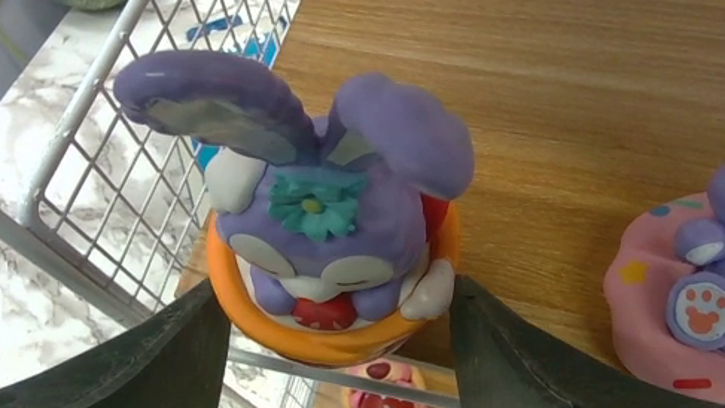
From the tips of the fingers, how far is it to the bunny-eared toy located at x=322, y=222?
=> 4.5cm
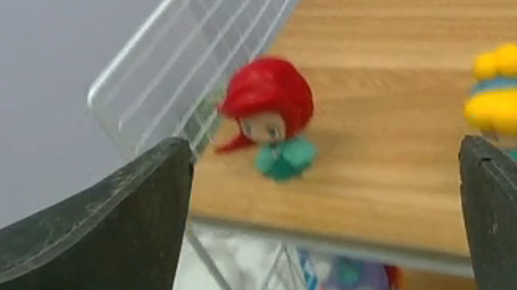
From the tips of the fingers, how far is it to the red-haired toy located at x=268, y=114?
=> 9.6cm
